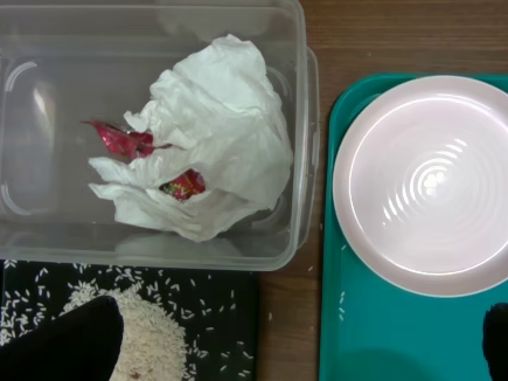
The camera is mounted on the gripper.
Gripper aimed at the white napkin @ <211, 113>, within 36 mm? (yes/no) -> No
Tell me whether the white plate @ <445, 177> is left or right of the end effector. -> Confirmed: right.
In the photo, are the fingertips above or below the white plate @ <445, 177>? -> The fingertips appear below the white plate @ <445, 177> in the photo.
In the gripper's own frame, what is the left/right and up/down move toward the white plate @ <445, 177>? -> Move 124 mm to the right and 69 mm down.
